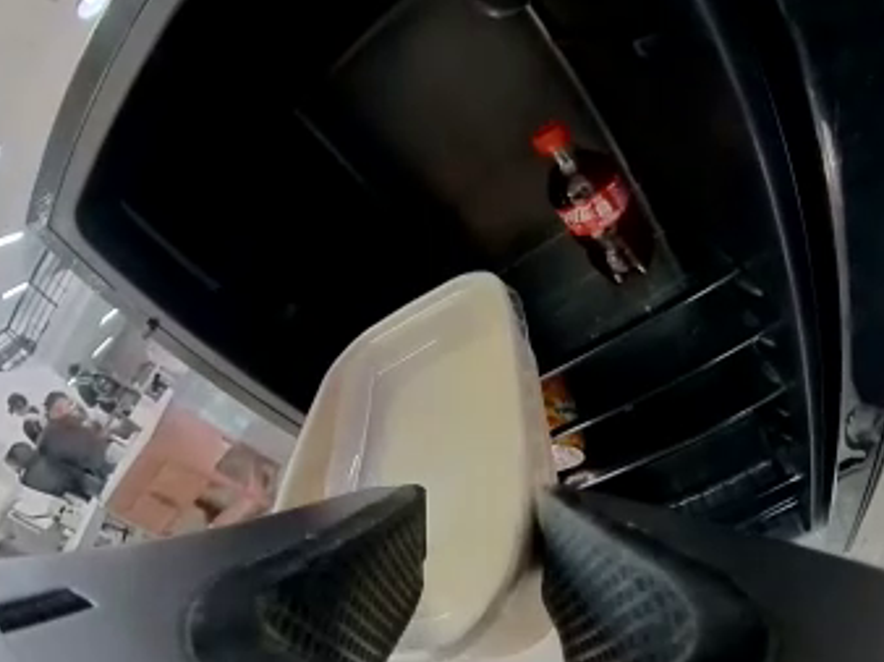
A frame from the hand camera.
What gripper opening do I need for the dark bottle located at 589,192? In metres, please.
0.063m
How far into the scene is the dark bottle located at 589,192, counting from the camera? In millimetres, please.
321mm
